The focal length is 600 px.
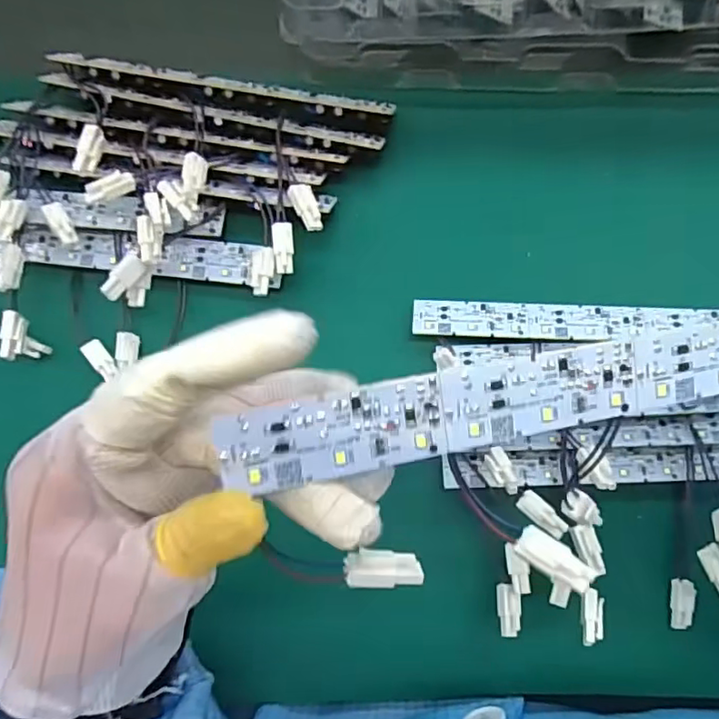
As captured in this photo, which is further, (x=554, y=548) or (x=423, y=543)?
(x=423, y=543)

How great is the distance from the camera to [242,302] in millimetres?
363

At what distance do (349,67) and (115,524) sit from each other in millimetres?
296

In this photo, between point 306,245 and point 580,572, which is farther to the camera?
point 306,245

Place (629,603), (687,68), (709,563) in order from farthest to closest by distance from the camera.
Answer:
(687,68) → (629,603) → (709,563)

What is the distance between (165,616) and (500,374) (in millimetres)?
117

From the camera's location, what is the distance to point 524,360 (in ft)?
0.58

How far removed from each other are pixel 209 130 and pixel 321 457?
0.26m

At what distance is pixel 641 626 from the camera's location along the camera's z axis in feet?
1.00

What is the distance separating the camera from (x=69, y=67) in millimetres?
370

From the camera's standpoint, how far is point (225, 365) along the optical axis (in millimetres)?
145

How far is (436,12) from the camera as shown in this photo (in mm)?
366

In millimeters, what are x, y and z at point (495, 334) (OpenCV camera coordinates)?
(76, -13, 327)

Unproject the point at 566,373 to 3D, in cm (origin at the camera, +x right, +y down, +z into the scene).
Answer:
(6.4, 0.4, 17.8)

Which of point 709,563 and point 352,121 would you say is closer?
point 709,563

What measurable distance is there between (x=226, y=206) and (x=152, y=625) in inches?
10.10

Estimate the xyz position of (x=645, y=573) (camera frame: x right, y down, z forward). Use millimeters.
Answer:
(160, 119, 313)

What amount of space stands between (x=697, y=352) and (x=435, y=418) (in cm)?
9.0

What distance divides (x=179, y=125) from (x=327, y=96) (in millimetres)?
88

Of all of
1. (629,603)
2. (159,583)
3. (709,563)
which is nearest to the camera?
(159,583)

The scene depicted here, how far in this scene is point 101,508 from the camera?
16.8 centimetres

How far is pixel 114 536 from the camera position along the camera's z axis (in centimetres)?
16.7

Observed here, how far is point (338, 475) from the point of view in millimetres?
168
